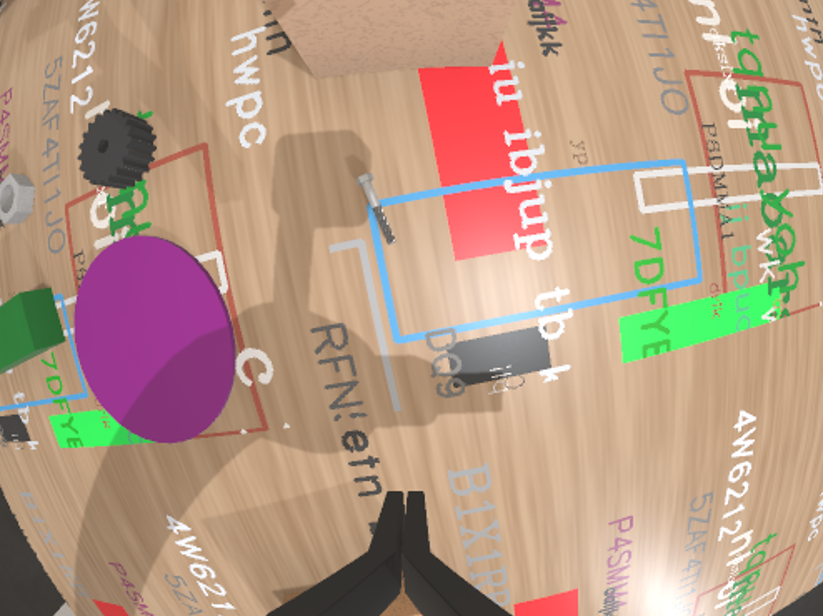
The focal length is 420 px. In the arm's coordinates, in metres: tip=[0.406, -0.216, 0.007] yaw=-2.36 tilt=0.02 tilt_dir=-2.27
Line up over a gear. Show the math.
Gear: at (122, 150)
Going straight down, the gripper lands at: (412, 423)
Gap right in the picture ≈ -0.126 m
Gap up in the picture ≈ 0.127 m
Picture right, in the arm's axes = (cos(yaw), sin(yaw)) = (cos(-2.36), sin(-2.36)) = (-0.710, -0.704)
Picture up, in the arm's axes = (-sin(yaw), cos(yaw)) = (0.704, -0.710)
Move = gap right × picture right + gap up × picture up = -0.126 × (-0.710, -0.704) + 0.127 × (0.704, -0.710) = (0.179, -0.001) m
New position = tip + move = (0.406, -0.216) + (0.179, -0.001) = (0.585, -0.217) m
Length of the move = √(0.179² + (-0.001)²) = 0.179 m
Lined up already (within 0.02 m)? 0.179 ≥ 0.02, so no
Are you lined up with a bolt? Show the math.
Bolt: at (375, 205)
Going straight down, the gripper lands at: (412, 423)
Gap right in the picture ≈ -0.013 m
Gap up in the picture ≈ 0.093 m
Picture right, in the arm's axes = (cos(yaw), sin(yaw)) = (cos(-2.36), sin(-2.36)) = (-0.710, -0.704)
Picture up, in the arm's axes = (-sin(yaw), cos(yaw)) = (0.704, -0.710)
Move = gap right × picture right + gap up × picture up = -0.013 × (-0.710, -0.704) + 0.093 × (0.704, -0.710) = (0.075, -0.057) m
New position = tip + move = (0.406, -0.216) + (0.075, -0.057) = (0.481, -0.273) m
Length of the move = √(0.075² + (-0.057)²) = 0.094 m
Lined up (within 0.02 m)? 0.094 ≥ 0.02, so no
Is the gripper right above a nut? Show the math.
Nut: at (20, 198)
Going straight down, the gripper lands at: (412, 423)
Gap right in the picture ≈ -0.222 m
Gap up in the picture ≈ 0.120 m
Picture right, in the arm's axes = (cos(yaw), sin(yaw)) = (cos(-2.36), sin(-2.36)) = (-0.710, -0.704)
Picture up, in the arm's axes = (-sin(yaw), cos(yaw)) = (0.704, -0.710)
Move = gap right × picture right + gap up × picture up = -0.222 × (-0.710, -0.704) + 0.120 × (0.704, -0.710) = (0.242, 0.071) m
New position = tip + move = (0.406, -0.216) + (0.242, 0.071) = (0.648, -0.145) m
Length of the move = √(0.242² + 0.071²) = 0.252 m
Lined up (within 0.02 m)? 0.252 ≥ 0.02, so no
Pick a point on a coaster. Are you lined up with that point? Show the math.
Coaster: at (155, 338)
Going straight down, the gripper lands at: (412, 423)
Gap right in the picture ≈ -0.122 m
Gap up in the picture ≈ 0.040 m
Picture right, in the arm's axes = (cos(yaw), sin(yaw)) = (cos(-2.36), sin(-2.36)) = (-0.710, -0.704)
Picture up, in the arm's axes = (-sin(yaw), cos(yaw)) = (0.704, -0.710)
Move = gap right × picture right + gap up × picture up = -0.122 × (-0.710, -0.704) + 0.040 × (0.704, -0.710) = (0.115, 0.057) m
New position = tip + move = (0.406, -0.216) + (0.115, 0.057) = (0.521, -0.159) m
Length of the move = √(0.115² + 0.057²) = 0.128 m
Lined up (within 0.02 m)? 0.128 ≥ 0.02, so no
